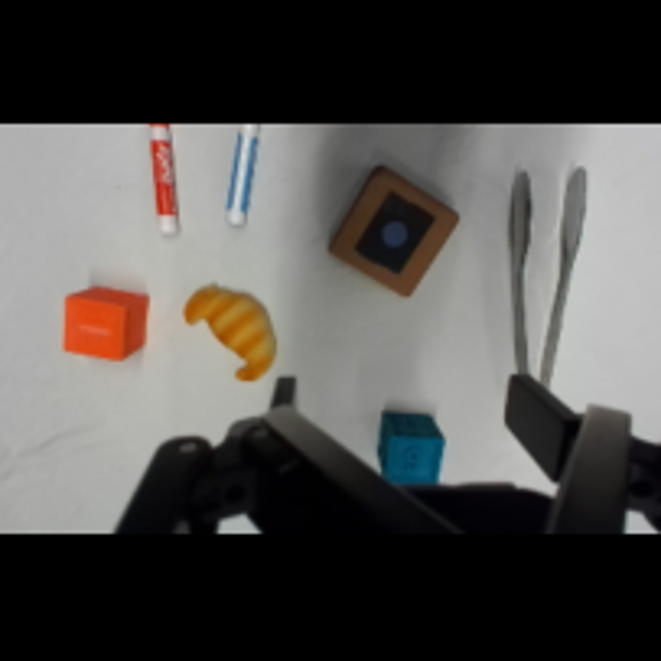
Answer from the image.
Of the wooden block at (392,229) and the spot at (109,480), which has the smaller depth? It looks like the wooden block at (392,229) is nearer.
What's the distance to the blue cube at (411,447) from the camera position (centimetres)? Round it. Approximately 40 centimetres.
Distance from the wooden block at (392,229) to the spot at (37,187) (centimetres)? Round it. Approximately 34 centimetres.
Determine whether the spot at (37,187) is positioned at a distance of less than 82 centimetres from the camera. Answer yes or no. yes
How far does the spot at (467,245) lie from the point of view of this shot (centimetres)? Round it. Its depth is about 40 centimetres.
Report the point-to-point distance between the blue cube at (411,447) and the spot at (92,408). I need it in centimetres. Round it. Somewhere around 35 centimetres.
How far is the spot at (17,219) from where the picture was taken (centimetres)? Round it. Close to 38 centimetres.
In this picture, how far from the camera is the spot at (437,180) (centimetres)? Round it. The spot at (437,180) sits about 39 centimetres away.
